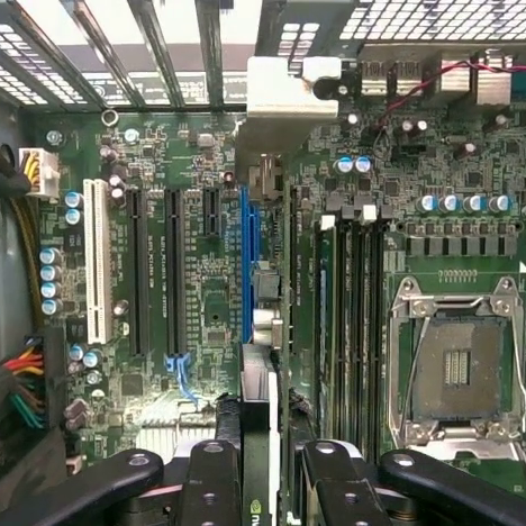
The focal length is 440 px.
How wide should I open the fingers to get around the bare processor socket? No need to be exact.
0.07 m
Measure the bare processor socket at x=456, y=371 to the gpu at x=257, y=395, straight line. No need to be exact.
0.17 m
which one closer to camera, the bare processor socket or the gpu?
The gpu
